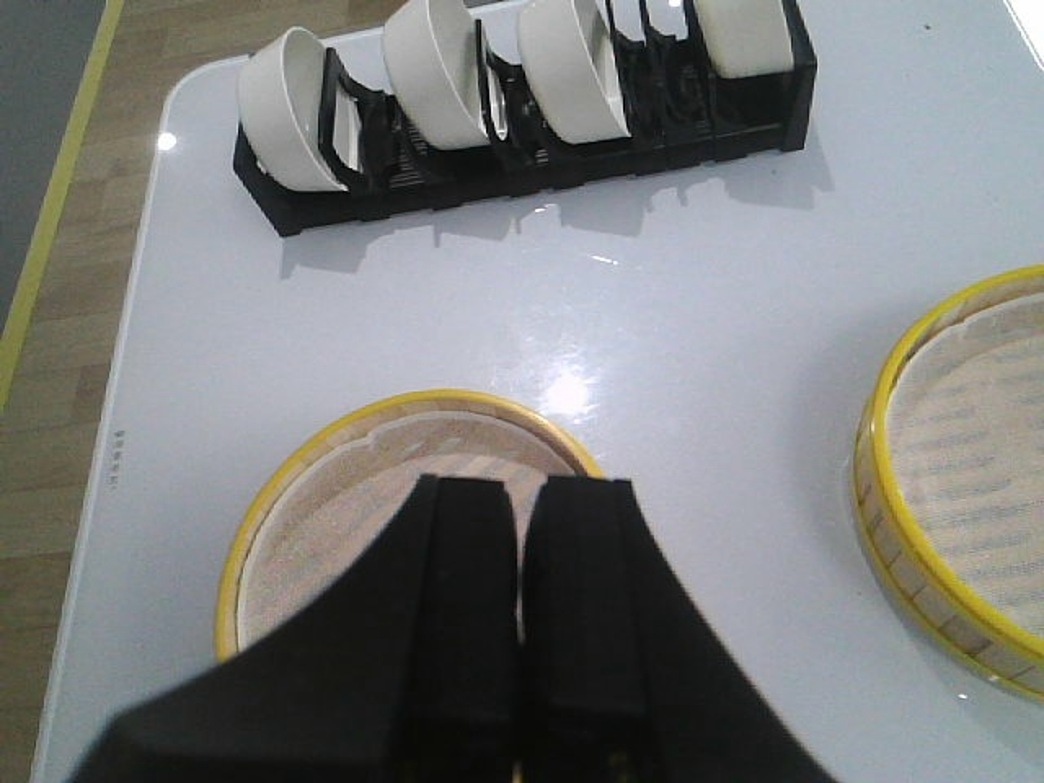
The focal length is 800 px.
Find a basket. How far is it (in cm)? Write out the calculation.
Location: (964, 473)
Opposite edges: (948, 299), (948, 651)
Span in the image = 651 − 299 = 352 px
Actual span ≈ 18.1 cm
Distance = focal length × actual span ÷ span in the image = 800 × 18.1 ÷ 352 = 41.1 cm
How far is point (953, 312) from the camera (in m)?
0.436
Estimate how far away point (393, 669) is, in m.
0.071
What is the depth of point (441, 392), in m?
0.468
